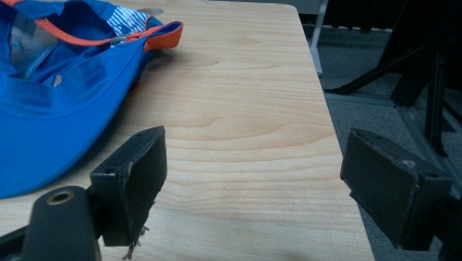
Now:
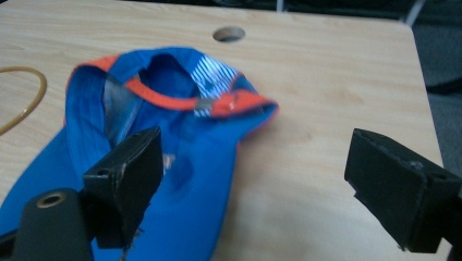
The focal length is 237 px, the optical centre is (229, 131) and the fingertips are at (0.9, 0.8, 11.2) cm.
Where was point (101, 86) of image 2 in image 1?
[8, 31]
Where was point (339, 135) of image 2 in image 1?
[241, 60]
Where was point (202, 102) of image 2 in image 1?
[117, 37]
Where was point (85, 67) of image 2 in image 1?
out of view
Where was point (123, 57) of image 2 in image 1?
[32, 1]
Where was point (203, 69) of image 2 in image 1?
[118, 15]
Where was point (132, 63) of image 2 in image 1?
[43, 8]
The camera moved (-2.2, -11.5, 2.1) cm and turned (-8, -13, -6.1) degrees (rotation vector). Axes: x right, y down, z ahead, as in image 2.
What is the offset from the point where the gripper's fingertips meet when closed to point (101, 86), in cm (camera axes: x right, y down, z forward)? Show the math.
Match in image 1: (8, 31)
Lens distortion: small
Corrected for the turn = (8, 31) rotated by (8, 13, 6.1) degrees = (93, -9)
Parallax in y = -9 − 86 = -95 px
Pixels from centre = -9 − 131 = -140 px
Depth = (focal length × move down − pixels from centre × move ahead) / parallax = (237 × (-11.5) − (-140) × 2.1) / (-95) = (-2725.5 − (-294)) / (-95) = -2431.5 / (-95) = 25.6 cm
Right of the camera = (x − centre x) × depth / focal length = (101 − 229) × 25.6 / 237 = -13.8 cm
Down from the camera = (y − centre y) × depth / focal length = (86 − 131) × 25.6 / 237 = -4.9 cm
Offset = (right, down, depth) − fingertips = (-13.8, -4.9, 25.6) − (0.9, 0.8, 11.2) = (-14.7, -5.7, 14.4) cm
If I closed now, would that point be between the fingertips? no
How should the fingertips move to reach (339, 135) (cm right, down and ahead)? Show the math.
Match in image 1: (241, 60)
Lens distortion: small
Corrected for the turn = (241, 60) rotated by (8, 13, 6.1) degrees = (309, 23)
Parallax in y = 23 − 135 = -112 px
Pixels from centre = 23 − 131 = -108 px
Depth = (focal length × move down − pixels from centre × move ahead) / parallax = (237 × (-11.5) − (-108) × 2.1) / (-112) = (-2725.5 − (-226.8)) / (-112) = -2498.7 / (-112) = 22.3 cm
Right of the camera = (x − centre x) × depth / focal length = (339 − 229) × 22.3 / 237 = 10.4 cm
Down from the camera = (y − centre y) × depth / focal length = (135 − 131) × 22.3 / 237 = 0.4 cm
Offset = (right, down, depth) − fingertips = (10.4, 0.4, 22.3) − (0.9, 0.8, 11.2) = (9.5, -0.4, 11.1) cm
If I closed now, would that point be between the fingertips? no
